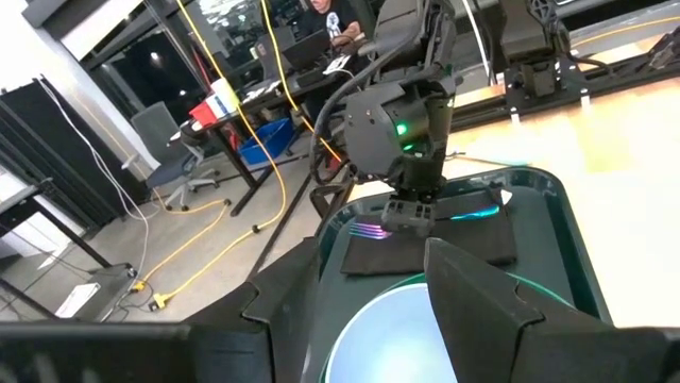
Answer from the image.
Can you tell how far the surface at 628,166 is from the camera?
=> About 42.1 centimeters from the camera.
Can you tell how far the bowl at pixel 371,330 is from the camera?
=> About 32.4 centimeters from the camera.
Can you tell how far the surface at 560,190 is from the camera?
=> About 41.5 centimeters from the camera.
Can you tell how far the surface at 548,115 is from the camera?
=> About 58.2 centimeters from the camera.
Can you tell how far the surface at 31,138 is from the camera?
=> About 367.2 centimeters from the camera.
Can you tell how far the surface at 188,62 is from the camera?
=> About 368.8 centimeters from the camera.
